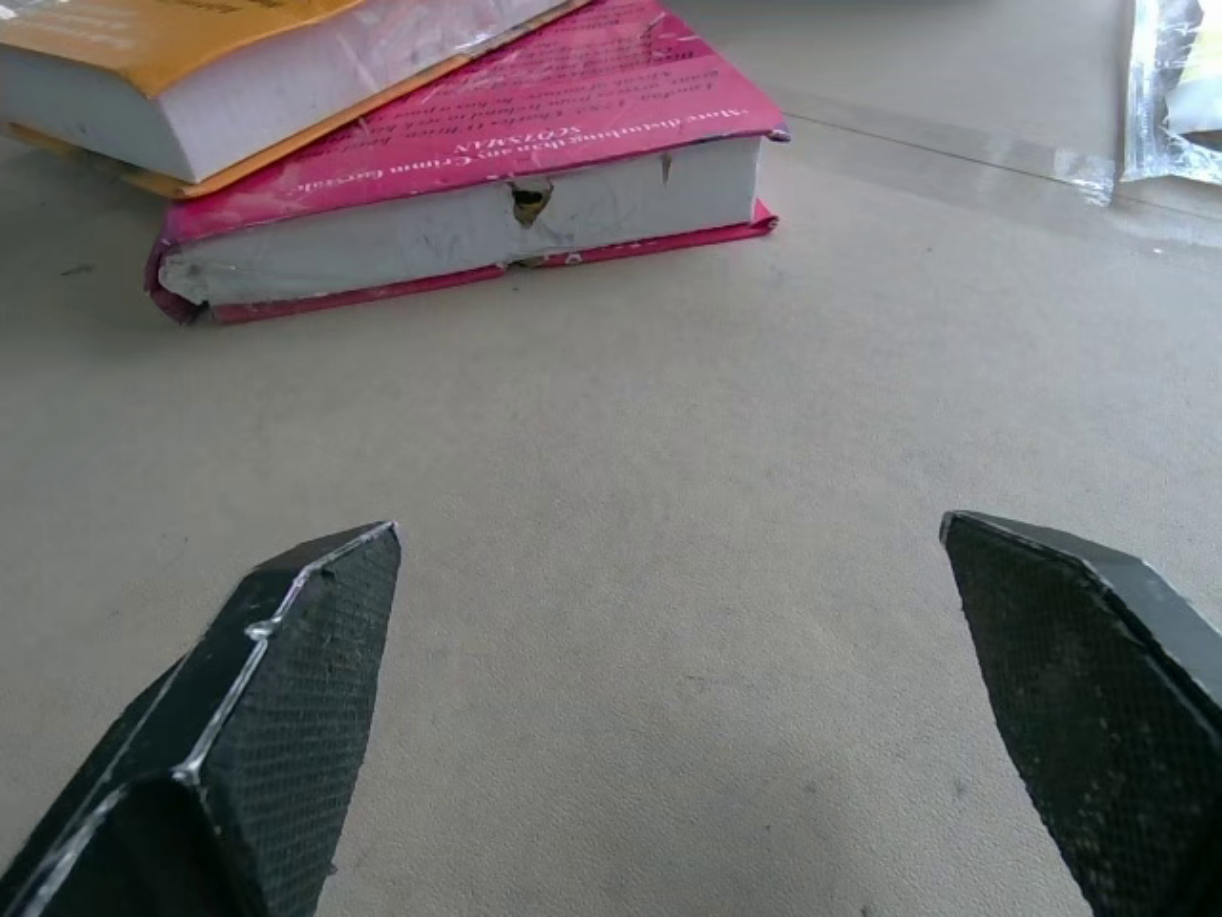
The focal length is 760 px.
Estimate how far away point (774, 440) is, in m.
0.15
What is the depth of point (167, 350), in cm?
18.5
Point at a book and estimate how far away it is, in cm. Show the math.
Position in the image: (600, 138)
Edges: (206, 197), (771, 102)
Size in the image = √((771 − 206)² + (197 − 102)²) = 573 px
Real size ≈ 14.8 cm
Depth = focal length × real size ÷ size in the image = 760 × 14.8 ÷ 573 = 19.6 cm
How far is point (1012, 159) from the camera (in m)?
0.23
